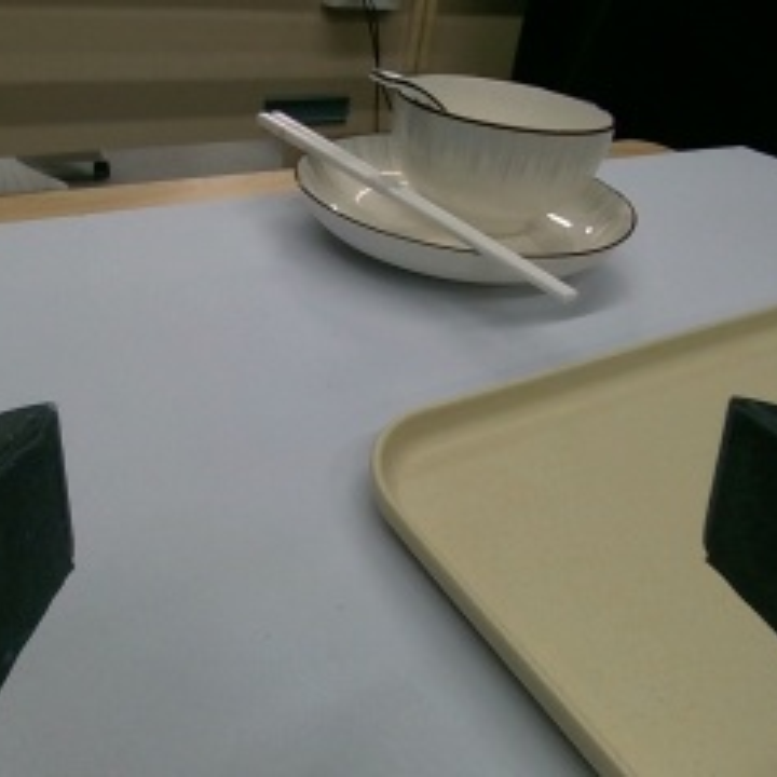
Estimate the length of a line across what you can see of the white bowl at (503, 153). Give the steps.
Real size ≈ 9.7 cm
Edges: (399, 143), (594, 171)
Size in pixels = √((594 - 399)² + (171 - 143)²) = 197 px
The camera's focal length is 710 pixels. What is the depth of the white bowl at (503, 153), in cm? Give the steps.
Depth = focal length · real size / size in pixels = 710 · 9.7 / 197 = 35.0 cm
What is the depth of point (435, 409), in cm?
23.5
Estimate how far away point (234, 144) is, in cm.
148.6
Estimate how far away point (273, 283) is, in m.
0.33
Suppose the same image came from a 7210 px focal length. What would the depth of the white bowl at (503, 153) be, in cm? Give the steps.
Depth = focal length · real size / size in pixels = 7210 · 9.7 / 197 = 355.0 cm
